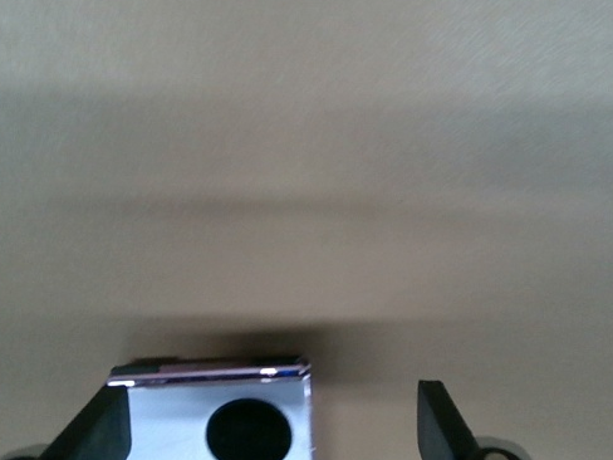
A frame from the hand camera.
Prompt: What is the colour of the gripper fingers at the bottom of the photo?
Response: Black

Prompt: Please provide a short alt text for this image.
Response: A pale device-like object with a round dark spot beside a robotic gripper on a plain surface.

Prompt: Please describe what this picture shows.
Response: The picture shows a pale, shiny-edged object with a dark round spot near two black gripper fingers, against a plain beige surface.

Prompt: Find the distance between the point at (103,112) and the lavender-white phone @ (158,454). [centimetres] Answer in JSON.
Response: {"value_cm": 12.6}

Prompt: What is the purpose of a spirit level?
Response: A spirit level is used to check whether a surface is exactly horizontal or vertical.

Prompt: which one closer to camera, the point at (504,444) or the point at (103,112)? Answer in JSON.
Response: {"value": "point at (103,112)"}

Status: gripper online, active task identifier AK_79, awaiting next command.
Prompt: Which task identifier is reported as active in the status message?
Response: AK_79

